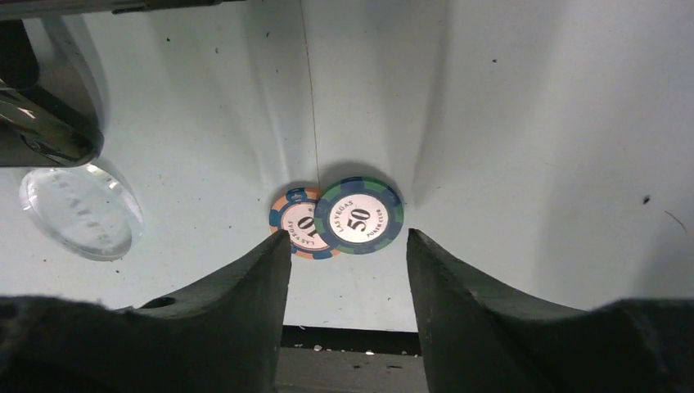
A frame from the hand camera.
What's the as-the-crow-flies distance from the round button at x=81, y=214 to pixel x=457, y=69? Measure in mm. roughly 191 millimeters
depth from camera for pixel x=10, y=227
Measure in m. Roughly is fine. roughly 0.20 meters
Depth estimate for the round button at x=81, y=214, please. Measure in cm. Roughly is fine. roughly 18 centimeters
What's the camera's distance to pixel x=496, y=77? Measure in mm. roughly 123 millimeters
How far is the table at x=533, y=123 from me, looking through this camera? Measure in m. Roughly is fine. roughly 0.13 meters
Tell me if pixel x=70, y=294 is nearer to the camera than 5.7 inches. no
